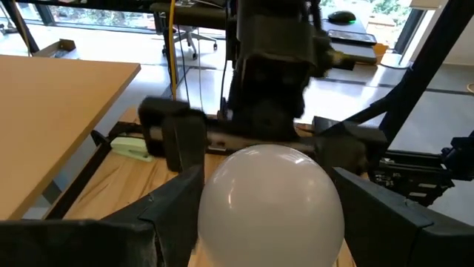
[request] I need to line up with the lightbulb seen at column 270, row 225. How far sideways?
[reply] Right: 1 mm.
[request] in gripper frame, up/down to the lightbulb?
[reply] Down: 2 mm.
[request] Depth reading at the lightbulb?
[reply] 82 mm.
